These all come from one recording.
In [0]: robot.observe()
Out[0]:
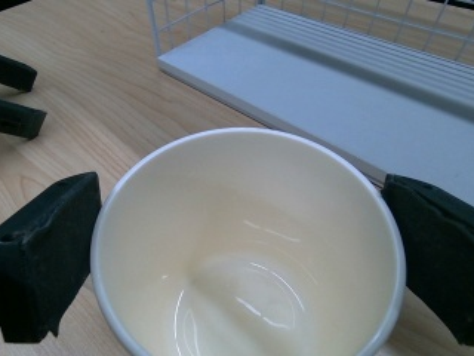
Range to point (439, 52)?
0.321 m

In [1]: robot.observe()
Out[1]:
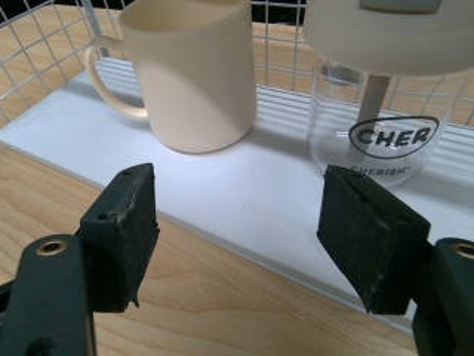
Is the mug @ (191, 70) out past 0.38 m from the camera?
No

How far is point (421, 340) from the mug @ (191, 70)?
0.165 m

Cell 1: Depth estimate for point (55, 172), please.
0.262 m

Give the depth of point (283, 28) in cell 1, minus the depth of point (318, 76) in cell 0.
0.133 m

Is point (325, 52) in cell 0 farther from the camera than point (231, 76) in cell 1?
Yes

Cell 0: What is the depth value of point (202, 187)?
0.112 m

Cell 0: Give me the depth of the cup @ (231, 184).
0.115 m

